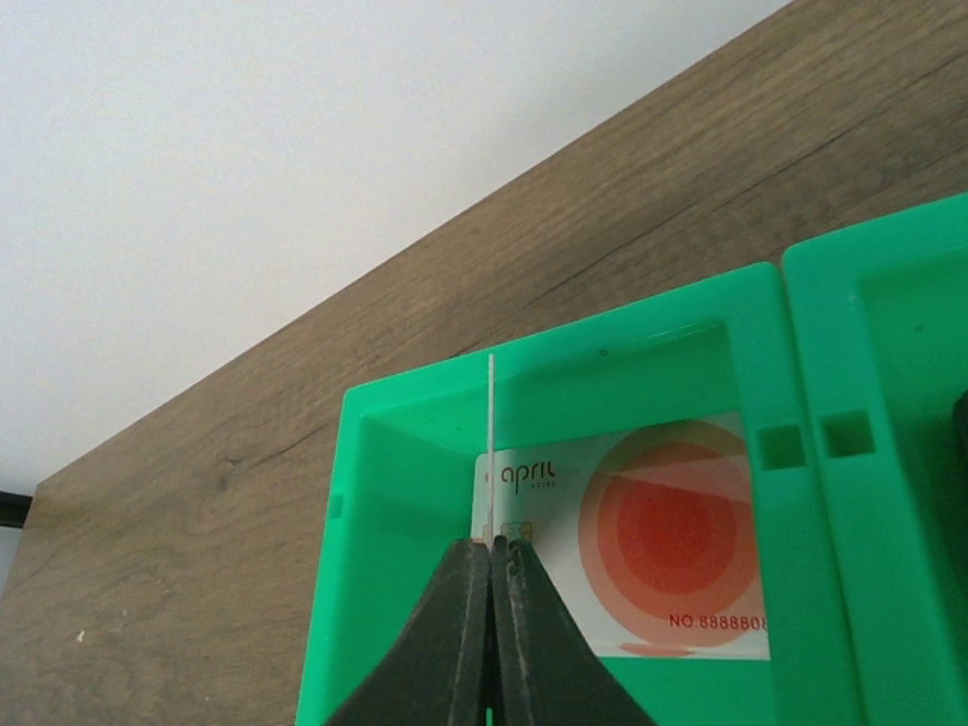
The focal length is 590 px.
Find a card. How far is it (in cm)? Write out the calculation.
Location: (637, 518)
Edge pixels: (614, 432), (640, 655)
Apparent size = √((640 - 614)² + (655 - 432)²) = 225 px
Physical size ≈ 5.6 cm
Depth = focal length × physical size / apparent size = 590 × 5.6 / 225 = 14.7 cm
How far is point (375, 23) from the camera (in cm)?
21.7
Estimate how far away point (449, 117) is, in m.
0.26
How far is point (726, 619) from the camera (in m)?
0.13
